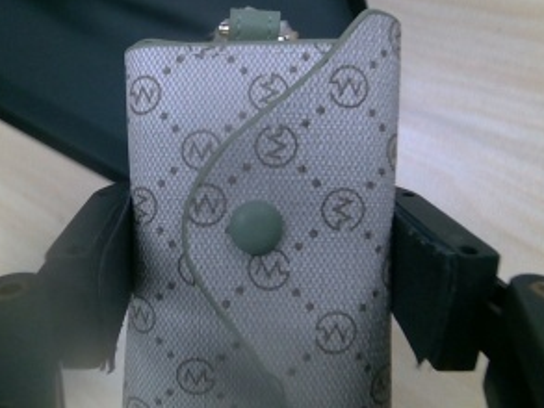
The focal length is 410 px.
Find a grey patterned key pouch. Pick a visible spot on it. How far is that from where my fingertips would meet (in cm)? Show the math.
Where the fingertips would meet: pixel (246, 208), depth ≈ 11.2 cm
Grey patterned key pouch: pixel (262, 115), depth ≈ 7.8 cm
Forward = object depth − fingertip depth = 7.8 − 11.2 = -3.4 cm
Right of the fingertips ≈ 0.0 cm
Down from the fingertips ≈ -2.0 cm
Total distance = √(forward² + right² + down²) = √((-3.4)² + 0.0² + (-2.0)²) = 3.9 cm
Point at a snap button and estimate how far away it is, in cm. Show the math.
Pixel: (255, 229)
Edges: (237, 208), (275, 246)
Apparent span = √((275 − 237)² + (246 − 208)²) = 54 px
True span ≈ 1.0 cm
Depth = focal length × true span / apparent span = 410 × 1.0 / 54 = 7.6 cm
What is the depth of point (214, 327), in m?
0.082
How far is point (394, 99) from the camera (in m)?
0.079
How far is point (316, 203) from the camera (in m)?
0.079
